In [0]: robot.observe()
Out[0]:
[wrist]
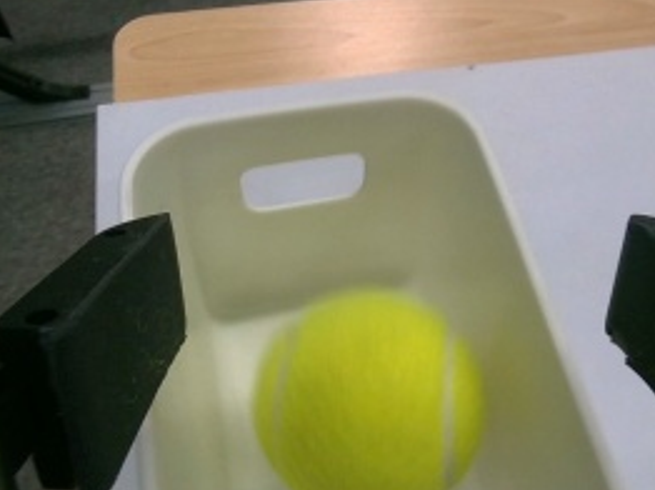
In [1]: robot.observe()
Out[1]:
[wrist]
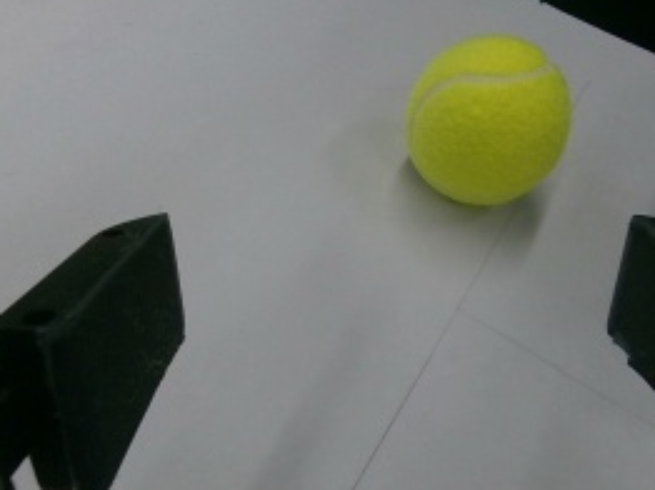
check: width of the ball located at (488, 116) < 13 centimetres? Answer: Yes.
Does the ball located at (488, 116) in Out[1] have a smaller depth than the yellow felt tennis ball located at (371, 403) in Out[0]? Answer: No.
